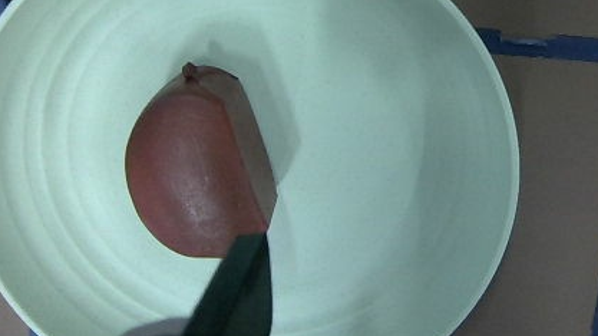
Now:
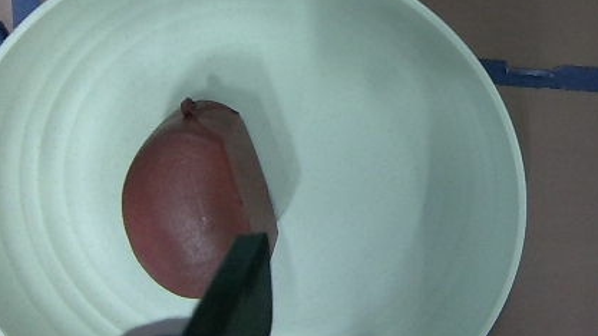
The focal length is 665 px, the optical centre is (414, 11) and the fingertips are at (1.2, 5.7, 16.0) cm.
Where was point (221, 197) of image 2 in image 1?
[223, 158]
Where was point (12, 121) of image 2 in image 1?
[16, 85]
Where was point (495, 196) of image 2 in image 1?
[488, 162]
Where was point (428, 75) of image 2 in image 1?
[425, 44]
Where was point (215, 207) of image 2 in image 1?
[217, 168]
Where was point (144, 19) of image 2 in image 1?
out of view
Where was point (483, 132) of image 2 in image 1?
[477, 100]
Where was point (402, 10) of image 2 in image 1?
out of view
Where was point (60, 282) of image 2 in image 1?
[63, 243]
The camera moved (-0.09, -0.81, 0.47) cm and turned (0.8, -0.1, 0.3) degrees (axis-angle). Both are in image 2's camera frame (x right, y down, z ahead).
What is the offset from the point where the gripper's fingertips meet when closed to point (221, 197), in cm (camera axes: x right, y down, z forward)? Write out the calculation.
Match in image 1: (223, 158)
Lens distortion: small
Without the rotation = (223, 158) rotated by (-0.8, 0.1, -0.3) degrees = (224, 169)
Shift in y = 169 - 197 = -28 px
Pixels from centre = 169 - 11 = 158 px
Depth = (focal length · move down - pixels from centre · move ahead) / shift = (665 · (-0.81) - 158 · 0.47) / (-28) = (-538.65 - 74.26) / (-28) = -612.91 / (-28) = 21.9 cm
Right of the camera = (x - centre x) · depth / focal length = (221 - 414) · 21.9 / 665 = -6.4 cm
Down from the camera = (y - centre y) · depth / focal length = (197 - 11) · 21.9 / 665 = 6.1 cm
Offset = (right, down, depth) - fingertips = (-6.4, 6.1, 21.9) - (1.2, 5.7, 16.0) = (-7.6, 0.4, 5.9) cm
Would the fingertips close on that exact spot? no
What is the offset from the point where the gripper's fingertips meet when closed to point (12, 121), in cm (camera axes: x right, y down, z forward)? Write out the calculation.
Match in image 1: (16, 85)
Lens distortion: small
Without the rotation = (16, 85) rotated by (-0.8, 0.1, -0.3) degrees = (17, 96)
Shift in y = 96 - 121 = -25 px
Pixels from centre = 96 - 11 = 85 px
Depth = (focal length · move down - pixels from centre · move ahead) / shift = (665 · (-0.81) - 85 · 0.47) / (-25) = (-538.65 - 39.95) / (-25) = -578.6 / (-25) = 23.1 cm
Right of the camera = (x - centre x) · depth / focal length = (12 - 414) · 23.1 / 665 = -14.0 cm
Down from the camera = (y - centre y) · depth / focal length = (121 - 11) · 23.1 / 665 = 3.8 cm
Offset = (right, down, depth) - fingertips = (-14.0, 3.8, 23.1) - (1.2, 5.7, 16.0) = (-15.2, -1.9, 7.1) cm
Would the fingertips close on that exact spot? no
